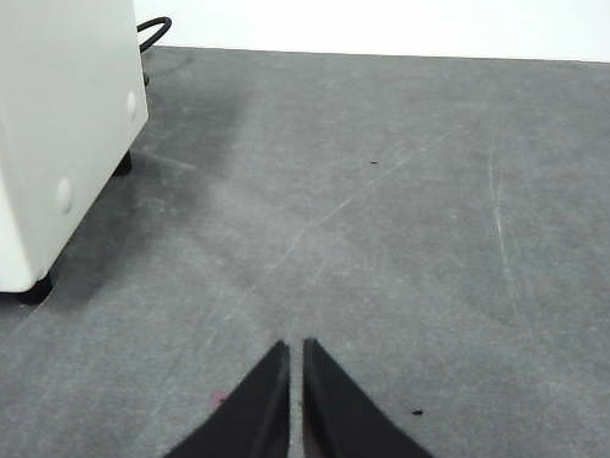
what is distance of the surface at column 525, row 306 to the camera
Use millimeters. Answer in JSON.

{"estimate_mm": 311}

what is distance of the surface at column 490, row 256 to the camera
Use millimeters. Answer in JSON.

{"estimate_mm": 348}

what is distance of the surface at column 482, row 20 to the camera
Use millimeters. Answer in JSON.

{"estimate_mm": 655}

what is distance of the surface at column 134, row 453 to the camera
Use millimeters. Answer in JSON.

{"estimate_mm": 225}

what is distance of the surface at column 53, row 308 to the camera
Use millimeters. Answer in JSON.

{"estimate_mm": 290}

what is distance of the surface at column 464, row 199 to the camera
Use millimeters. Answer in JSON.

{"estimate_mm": 405}

